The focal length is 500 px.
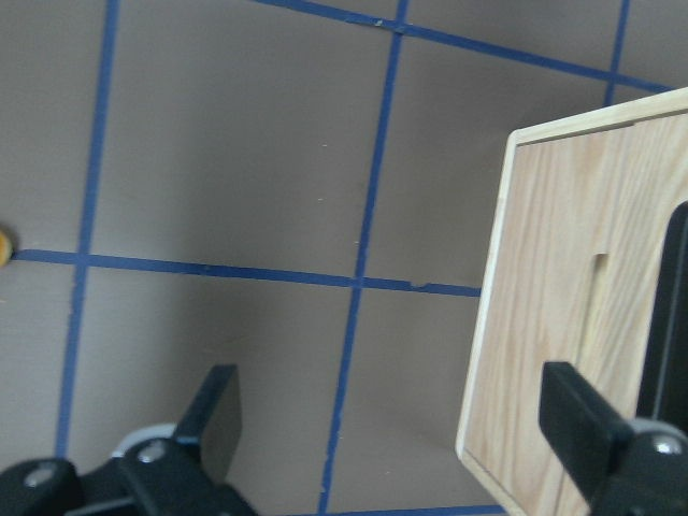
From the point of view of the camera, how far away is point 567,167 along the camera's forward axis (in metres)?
0.407

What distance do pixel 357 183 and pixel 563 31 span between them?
0.260m

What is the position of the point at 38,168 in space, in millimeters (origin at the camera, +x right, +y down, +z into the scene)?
(-251, -70, 399)

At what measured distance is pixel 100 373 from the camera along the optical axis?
42.9 cm

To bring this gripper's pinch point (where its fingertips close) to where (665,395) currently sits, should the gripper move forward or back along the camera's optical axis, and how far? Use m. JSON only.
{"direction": "forward", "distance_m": 0.099}

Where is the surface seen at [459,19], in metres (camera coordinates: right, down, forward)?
(0.100, -0.222, 0.470)

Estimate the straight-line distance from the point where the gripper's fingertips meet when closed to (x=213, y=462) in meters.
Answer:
0.062

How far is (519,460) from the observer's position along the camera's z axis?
0.426m

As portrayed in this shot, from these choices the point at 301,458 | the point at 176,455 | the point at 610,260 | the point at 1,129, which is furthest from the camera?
the point at 301,458

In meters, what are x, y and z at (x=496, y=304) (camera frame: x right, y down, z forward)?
(0.138, 0.047, 0.486)

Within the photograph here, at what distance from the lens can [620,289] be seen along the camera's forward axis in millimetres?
340

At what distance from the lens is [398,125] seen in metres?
0.468

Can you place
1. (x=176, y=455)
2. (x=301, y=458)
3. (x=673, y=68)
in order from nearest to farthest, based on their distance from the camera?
1. (x=176, y=455)
2. (x=301, y=458)
3. (x=673, y=68)

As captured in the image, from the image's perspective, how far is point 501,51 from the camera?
484 millimetres

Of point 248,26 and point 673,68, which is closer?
point 248,26

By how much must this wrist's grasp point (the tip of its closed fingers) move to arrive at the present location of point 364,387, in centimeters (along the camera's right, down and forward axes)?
(0.0, 9.0, 33.2)

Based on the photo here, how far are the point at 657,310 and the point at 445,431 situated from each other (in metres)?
0.301

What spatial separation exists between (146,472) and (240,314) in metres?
0.365

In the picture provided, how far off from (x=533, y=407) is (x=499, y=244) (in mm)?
158

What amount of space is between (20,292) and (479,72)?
17.64 inches

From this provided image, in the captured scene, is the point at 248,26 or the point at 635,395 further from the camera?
the point at 248,26

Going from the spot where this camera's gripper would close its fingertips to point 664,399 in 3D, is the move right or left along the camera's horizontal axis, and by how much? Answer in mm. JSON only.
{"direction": "right", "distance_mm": 149}

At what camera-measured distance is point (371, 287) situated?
48.1 centimetres

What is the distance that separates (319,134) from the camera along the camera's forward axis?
451mm

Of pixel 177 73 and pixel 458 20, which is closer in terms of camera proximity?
pixel 177 73

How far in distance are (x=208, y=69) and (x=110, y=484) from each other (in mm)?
390

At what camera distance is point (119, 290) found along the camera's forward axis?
42.6 centimetres
